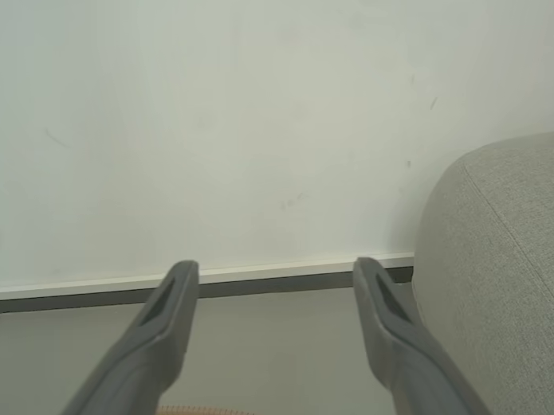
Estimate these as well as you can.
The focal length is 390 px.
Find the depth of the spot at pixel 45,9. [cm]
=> Roughly 54.9 cm
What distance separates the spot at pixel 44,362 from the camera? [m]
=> Roughly 0.708 m
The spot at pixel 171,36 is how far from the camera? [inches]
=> Roughly 21.9 in
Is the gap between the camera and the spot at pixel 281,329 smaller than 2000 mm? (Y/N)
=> Y
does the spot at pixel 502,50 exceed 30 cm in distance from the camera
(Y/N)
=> Y
